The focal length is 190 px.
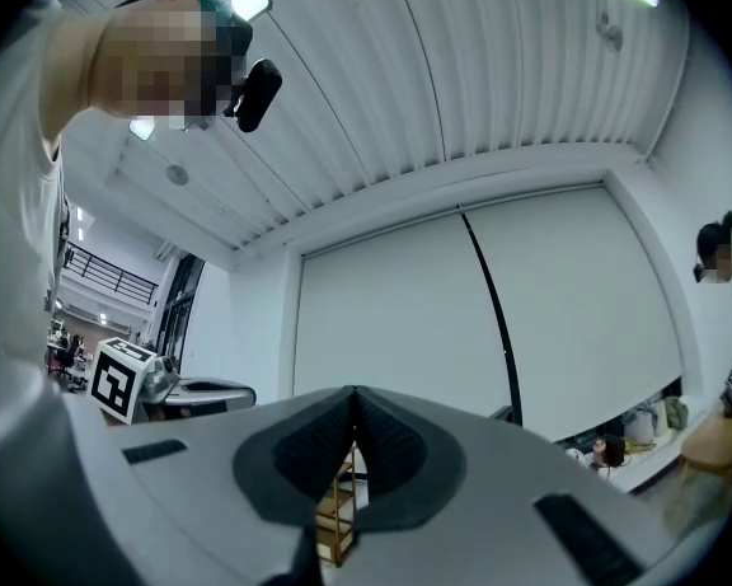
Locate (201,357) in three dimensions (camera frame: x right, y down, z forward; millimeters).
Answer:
(-2287, 919, 2089)

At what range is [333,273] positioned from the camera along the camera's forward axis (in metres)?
1.976

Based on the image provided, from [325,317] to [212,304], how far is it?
201.4cm

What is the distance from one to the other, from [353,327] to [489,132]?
85.15 inches

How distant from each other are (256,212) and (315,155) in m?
1.015

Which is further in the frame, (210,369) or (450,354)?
(210,369)

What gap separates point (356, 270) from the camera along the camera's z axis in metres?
1.887

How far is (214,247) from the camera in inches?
87.52

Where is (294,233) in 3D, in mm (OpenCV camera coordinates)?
(-825, -693, 2076)

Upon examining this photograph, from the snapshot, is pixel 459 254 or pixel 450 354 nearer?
pixel 450 354

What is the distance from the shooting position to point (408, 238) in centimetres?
180.2

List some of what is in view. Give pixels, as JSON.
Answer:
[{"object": "wooden rack", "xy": [337, 517]}]

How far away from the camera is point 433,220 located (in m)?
1.772

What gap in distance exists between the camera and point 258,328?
1831 millimetres

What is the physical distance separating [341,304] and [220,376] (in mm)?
1711

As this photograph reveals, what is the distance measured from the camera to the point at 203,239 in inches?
81.68

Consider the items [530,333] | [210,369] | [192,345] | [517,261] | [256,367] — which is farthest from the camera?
[192,345]

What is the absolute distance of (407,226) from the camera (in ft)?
6.084
